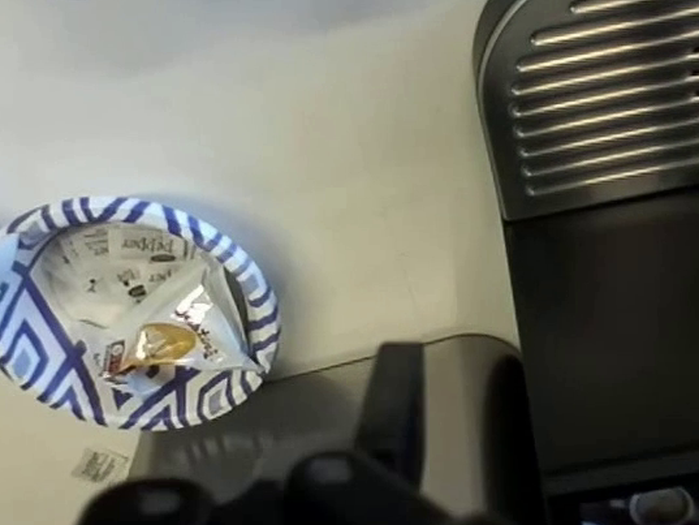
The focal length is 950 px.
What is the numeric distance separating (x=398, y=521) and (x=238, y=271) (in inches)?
15.43

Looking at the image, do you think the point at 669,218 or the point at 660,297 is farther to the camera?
the point at 669,218

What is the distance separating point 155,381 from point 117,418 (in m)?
0.032

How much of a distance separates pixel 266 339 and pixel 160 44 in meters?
0.157

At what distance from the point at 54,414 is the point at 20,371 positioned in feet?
0.247

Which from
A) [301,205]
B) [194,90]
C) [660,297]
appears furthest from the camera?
[301,205]

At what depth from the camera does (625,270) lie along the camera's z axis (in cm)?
40.8

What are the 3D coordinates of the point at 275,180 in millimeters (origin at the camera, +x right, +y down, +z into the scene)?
(-36, -42, 500)

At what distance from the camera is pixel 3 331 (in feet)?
1.713

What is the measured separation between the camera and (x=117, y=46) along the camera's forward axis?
1.518 feet

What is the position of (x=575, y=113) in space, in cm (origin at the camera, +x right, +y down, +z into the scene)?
(10.3, -6.8, 42.8)

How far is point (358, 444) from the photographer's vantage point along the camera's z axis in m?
0.128

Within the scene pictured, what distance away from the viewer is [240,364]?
522 millimetres

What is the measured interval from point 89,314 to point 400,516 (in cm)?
46.9

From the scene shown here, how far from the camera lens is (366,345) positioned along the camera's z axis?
0.562 metres

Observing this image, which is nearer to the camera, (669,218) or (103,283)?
(669,218)

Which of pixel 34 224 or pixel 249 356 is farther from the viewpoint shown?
pixel 249 356

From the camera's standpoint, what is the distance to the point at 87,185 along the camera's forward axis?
0.506 meters

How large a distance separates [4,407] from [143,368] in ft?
0.368

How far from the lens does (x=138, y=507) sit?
10.9 centimetres

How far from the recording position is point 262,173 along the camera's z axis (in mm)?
498

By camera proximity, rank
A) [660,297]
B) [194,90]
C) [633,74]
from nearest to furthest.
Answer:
[660,297] < [633,74] < [194,90]

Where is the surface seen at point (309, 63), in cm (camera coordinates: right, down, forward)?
(-1.8, -9.4, 46.2)
